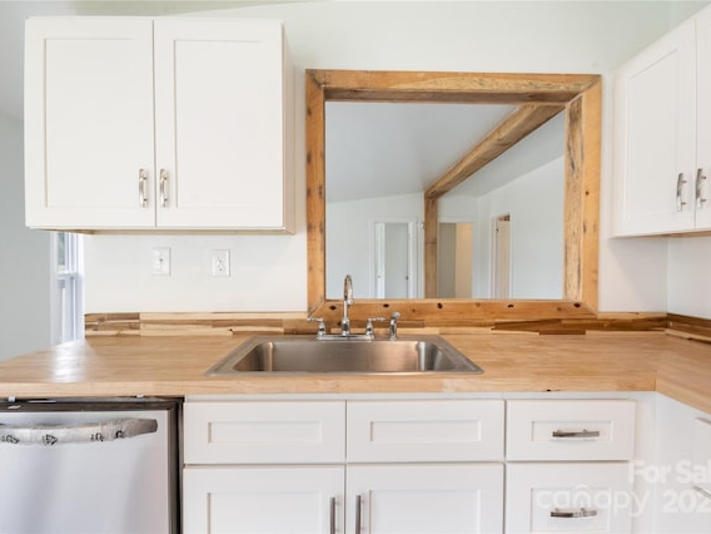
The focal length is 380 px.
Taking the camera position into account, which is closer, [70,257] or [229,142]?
[229,142]

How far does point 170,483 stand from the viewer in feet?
3.31

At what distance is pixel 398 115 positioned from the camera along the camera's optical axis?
9.28 ft

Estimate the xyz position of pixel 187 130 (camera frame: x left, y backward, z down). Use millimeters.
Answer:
(578, -1302, -466)

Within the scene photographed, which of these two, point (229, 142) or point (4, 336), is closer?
point (229, 142)

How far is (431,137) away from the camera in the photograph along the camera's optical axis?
126 inches

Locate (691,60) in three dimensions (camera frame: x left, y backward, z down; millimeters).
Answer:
(-1074, -1209, -659)

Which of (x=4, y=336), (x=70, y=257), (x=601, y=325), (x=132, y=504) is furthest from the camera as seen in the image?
(x=70, y=257)

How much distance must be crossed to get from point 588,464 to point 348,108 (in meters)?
2.49

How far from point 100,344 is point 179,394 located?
728 mm

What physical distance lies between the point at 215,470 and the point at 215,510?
0.36 ft

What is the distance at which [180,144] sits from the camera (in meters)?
1.30

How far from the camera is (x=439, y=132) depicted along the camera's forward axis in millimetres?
3062

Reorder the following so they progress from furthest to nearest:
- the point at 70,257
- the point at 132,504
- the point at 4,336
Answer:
the point at 70,257 > the point at 4,336 > the point at 132,504

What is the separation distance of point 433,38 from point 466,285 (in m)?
5.31

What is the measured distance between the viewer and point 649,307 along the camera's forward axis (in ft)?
5.54

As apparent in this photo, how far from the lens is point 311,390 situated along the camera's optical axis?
3.36 feet

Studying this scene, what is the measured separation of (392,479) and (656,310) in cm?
146

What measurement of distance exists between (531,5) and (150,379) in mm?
2058

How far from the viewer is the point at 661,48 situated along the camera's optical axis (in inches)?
52.2

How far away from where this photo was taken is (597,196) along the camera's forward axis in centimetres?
166

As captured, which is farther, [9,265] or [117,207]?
[9,265]

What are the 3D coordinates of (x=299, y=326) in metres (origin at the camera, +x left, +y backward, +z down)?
(0.24, -1.62, 0.25)
